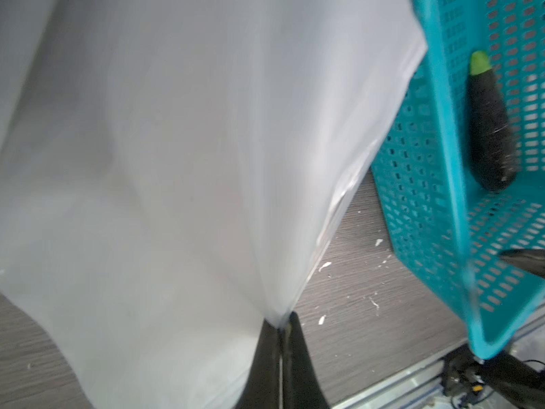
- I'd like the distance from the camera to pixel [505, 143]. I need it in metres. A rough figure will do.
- 0.26 m
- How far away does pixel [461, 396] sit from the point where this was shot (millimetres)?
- 390 mm
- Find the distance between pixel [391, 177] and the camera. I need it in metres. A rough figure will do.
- 0.20 m
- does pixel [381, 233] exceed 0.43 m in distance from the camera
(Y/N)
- N
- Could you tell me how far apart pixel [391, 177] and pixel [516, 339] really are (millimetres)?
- 502 mm
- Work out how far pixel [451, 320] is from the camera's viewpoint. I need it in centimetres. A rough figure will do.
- 35 cm
